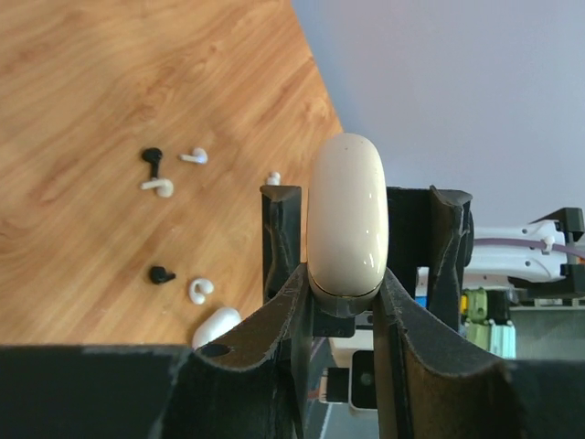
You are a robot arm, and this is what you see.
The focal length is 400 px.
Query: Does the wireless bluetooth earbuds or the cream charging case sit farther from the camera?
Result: wireless bluetooth earbuds
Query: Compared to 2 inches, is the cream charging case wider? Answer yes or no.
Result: No
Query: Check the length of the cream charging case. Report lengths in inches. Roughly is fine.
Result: 2
